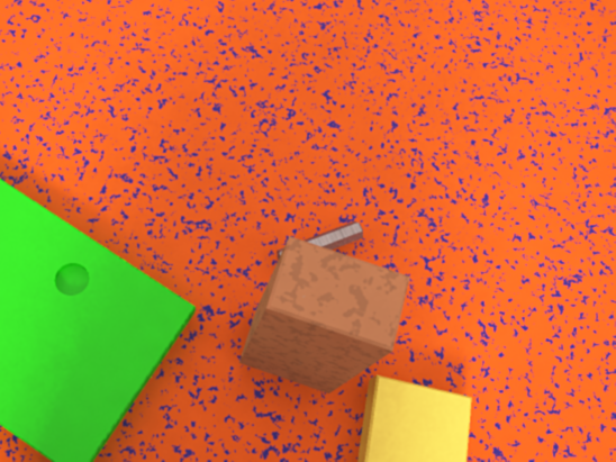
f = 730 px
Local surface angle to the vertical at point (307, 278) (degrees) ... 90 degrees
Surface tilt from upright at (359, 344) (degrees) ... 1 degree
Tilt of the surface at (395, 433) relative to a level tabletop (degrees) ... 0 degrees
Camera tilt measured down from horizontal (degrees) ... 68 degrees
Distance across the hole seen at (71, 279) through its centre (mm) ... 12 mm
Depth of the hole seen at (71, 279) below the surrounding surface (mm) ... 4 mm
